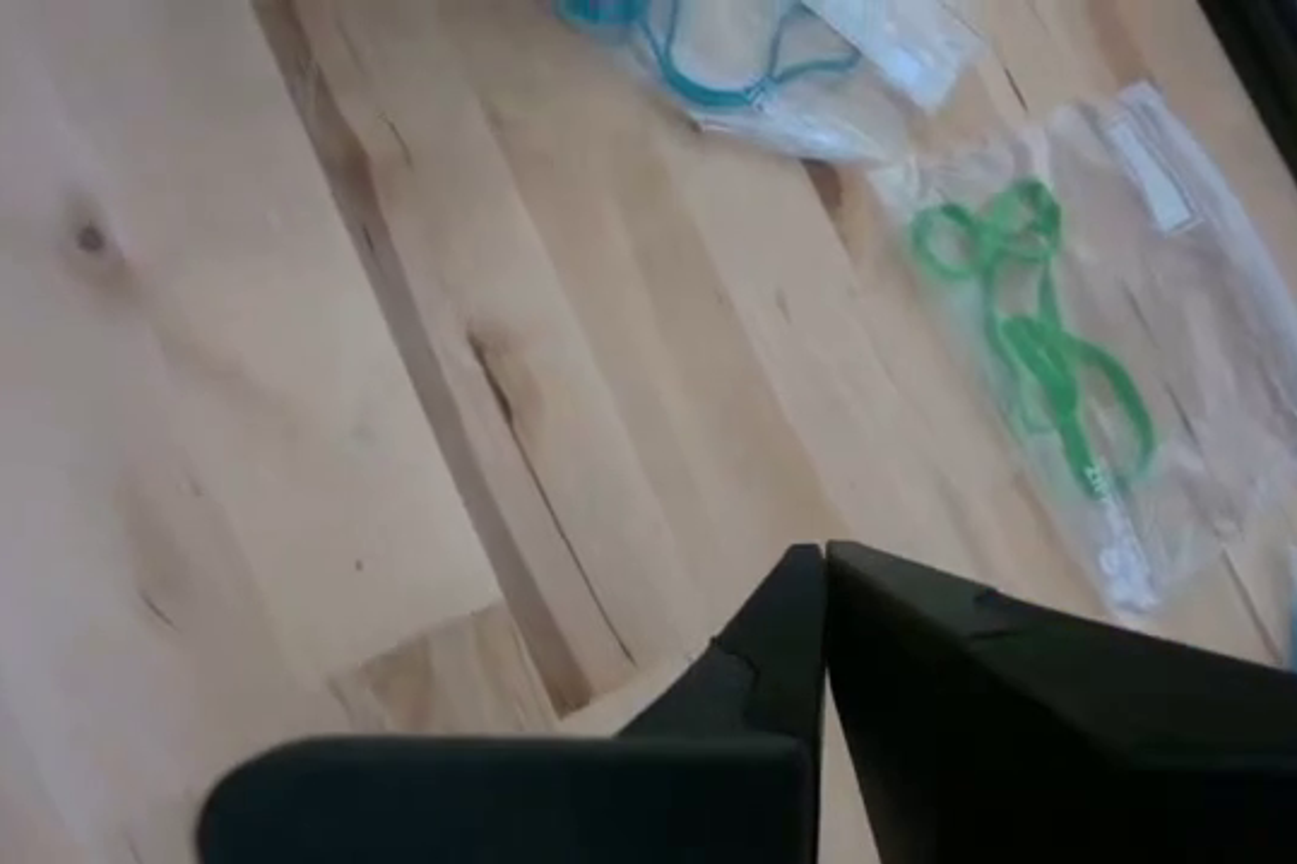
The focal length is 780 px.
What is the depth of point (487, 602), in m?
0.183
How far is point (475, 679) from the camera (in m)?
0.178
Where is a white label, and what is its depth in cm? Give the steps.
Location: (1168, 205)
Edges: (1118, 118), (1180, 227)
Span in pixels = √((1180 - 1118)² + (227 - 118)²) = 125 px
Actual span ≈ 4.9 cm
Depth = focal length · actual span / span in pixels = 780 · 4.9 / 125 = 30.6 cm
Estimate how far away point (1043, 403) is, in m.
0.252
